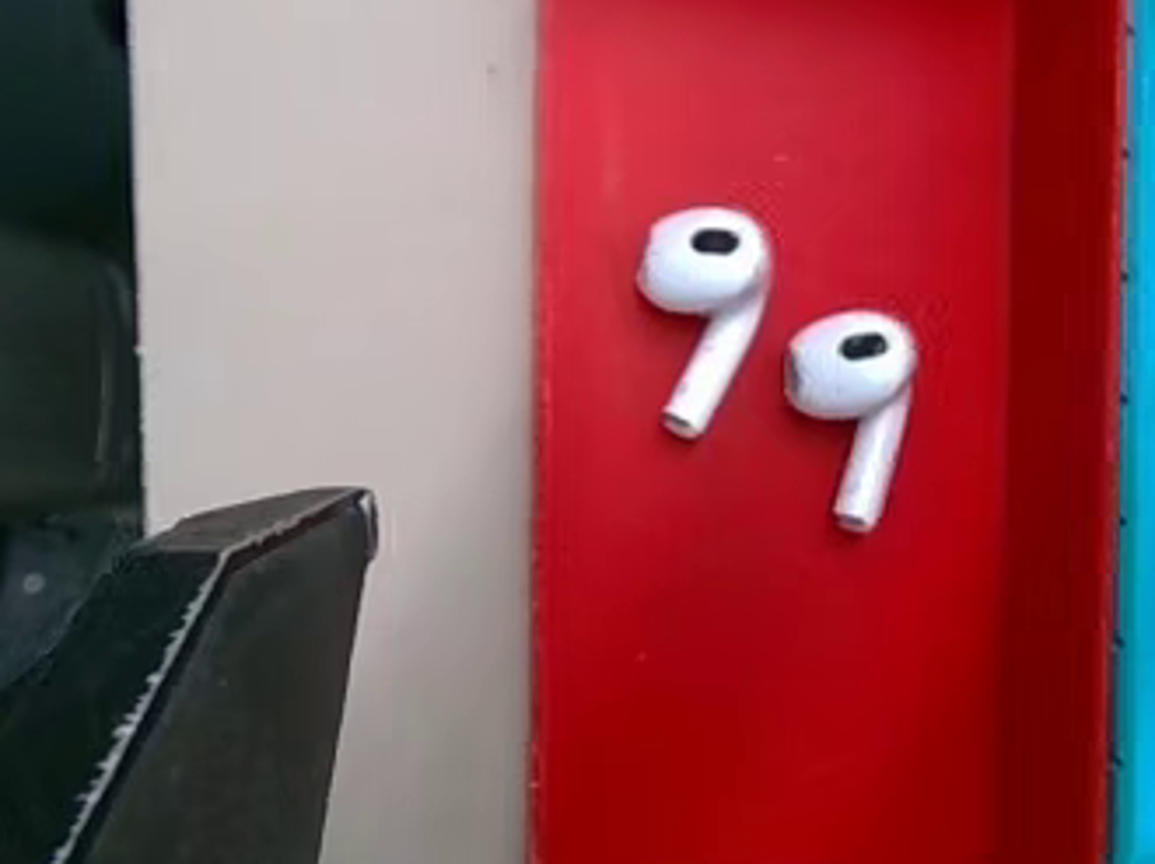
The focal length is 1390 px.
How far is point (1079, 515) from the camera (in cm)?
18.4
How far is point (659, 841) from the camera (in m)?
0.197
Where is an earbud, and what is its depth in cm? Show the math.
Position in the image: (708, 260)
Opposite edges: (703, 208), (703, 432)
Size in pixels = 432 − 208 = 224 px
Actual size ≈ 3.0 cm
Depth = focal length × actual size / size in pixels = 1390 × 3.0 / 224 = 18.6 cm
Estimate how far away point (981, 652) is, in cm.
20.4
